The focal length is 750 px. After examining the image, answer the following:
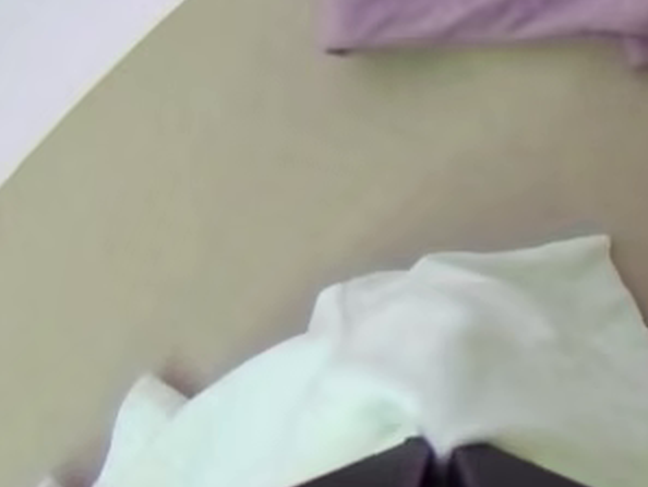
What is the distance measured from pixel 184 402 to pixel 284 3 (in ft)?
0.755

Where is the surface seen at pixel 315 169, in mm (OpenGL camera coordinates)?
(-5, 39, -390)

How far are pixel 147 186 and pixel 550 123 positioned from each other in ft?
0.792

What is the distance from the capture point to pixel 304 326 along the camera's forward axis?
37.8 cm

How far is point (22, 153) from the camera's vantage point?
0.554 m

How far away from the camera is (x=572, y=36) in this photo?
0.324 metres

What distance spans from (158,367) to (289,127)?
0.154 m

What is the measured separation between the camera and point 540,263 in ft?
1.031

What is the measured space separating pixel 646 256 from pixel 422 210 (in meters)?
0.109

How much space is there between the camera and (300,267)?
1.262ft

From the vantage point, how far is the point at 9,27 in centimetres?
47.8

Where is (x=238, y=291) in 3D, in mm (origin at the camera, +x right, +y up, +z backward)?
(-46, -25, -401)

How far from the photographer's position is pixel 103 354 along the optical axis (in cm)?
44.3

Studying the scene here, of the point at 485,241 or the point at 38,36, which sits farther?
the point at 38,36

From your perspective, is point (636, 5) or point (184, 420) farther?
point (184, 420)

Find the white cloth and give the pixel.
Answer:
(533, 352)

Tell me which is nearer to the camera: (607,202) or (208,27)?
(607,202)

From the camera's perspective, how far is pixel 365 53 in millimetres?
388
